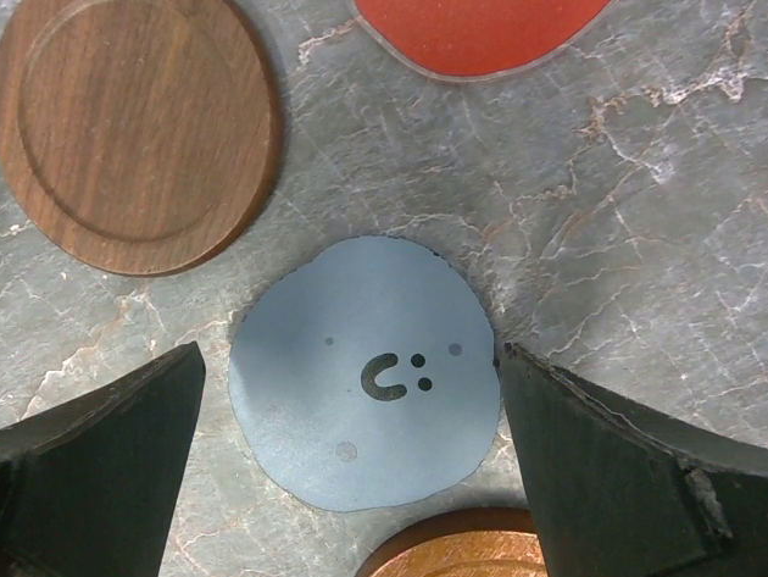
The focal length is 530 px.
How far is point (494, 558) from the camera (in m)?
0.15
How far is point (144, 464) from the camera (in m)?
0.11
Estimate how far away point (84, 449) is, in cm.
8.5
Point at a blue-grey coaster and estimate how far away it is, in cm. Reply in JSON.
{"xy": [328, 440], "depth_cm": 16.6}
